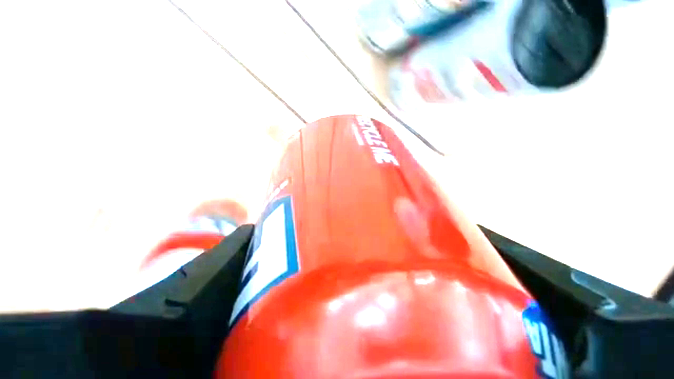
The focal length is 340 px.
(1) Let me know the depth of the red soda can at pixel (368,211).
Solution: 7.9 cm
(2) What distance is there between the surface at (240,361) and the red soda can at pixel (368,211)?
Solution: 4.0 cm
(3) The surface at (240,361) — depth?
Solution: 6.3 cm
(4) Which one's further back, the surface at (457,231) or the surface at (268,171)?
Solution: The surface at (268,171)
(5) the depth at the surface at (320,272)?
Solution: 6.4 cm
